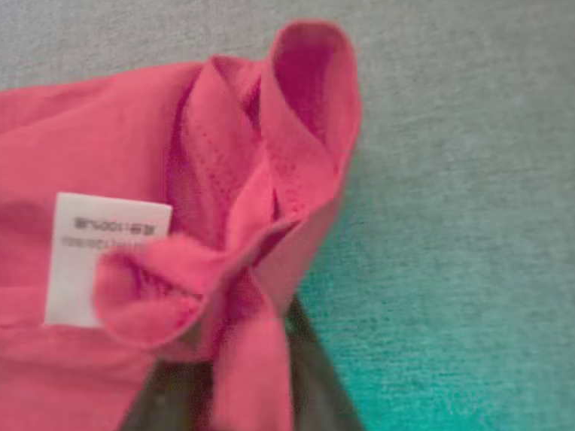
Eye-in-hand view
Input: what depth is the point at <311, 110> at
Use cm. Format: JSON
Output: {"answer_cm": 10}
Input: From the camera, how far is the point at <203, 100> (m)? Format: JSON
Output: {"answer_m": 0.11}
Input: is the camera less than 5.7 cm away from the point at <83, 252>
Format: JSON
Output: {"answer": false}
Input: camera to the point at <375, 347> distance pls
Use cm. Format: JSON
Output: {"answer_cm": 9}
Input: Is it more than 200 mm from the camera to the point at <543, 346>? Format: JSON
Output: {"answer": false}
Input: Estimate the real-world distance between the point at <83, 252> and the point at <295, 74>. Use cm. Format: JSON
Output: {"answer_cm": 7}
